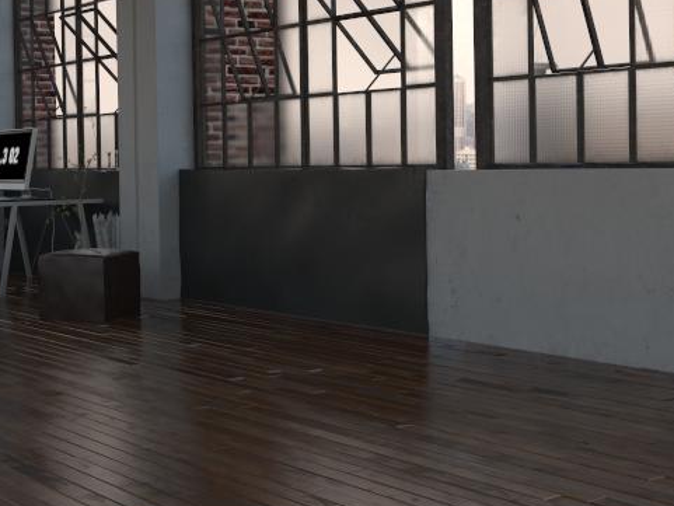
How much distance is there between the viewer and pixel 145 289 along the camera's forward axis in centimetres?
877

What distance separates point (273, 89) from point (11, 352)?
9.08ft

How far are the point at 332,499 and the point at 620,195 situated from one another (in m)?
2.68

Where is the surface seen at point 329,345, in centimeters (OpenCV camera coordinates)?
(-4, 47, 642)

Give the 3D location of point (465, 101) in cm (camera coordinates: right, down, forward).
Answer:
(415, -489, 4012)

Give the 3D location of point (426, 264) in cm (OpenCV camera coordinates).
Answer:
(48, 6, 671)

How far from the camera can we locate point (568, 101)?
6.06 m

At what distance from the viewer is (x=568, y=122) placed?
6064 millimetres

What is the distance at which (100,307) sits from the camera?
294 inches

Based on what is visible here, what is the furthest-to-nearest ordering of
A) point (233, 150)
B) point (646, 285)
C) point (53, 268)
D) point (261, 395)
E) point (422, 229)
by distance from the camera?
1. point (233, 150)
2. point (53, 268)
3. point (422, 229)
4. point (646, 285)
5. point (261, 395)

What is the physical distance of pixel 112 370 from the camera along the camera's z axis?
5.71 m

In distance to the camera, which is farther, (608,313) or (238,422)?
(608,313)

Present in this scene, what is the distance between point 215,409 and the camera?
4.81 metres

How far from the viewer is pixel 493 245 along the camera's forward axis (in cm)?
631

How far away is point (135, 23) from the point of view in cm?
868

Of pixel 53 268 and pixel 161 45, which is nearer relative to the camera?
pixel 53 268

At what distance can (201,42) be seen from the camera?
8604mm

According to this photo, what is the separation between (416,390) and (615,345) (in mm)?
1111

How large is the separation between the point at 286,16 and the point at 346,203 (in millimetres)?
1410

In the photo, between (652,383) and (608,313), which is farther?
(608,313)

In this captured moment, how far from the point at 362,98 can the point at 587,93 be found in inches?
66.3

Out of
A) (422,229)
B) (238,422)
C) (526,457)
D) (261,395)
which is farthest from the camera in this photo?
(422,229)

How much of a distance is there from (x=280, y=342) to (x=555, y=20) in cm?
216
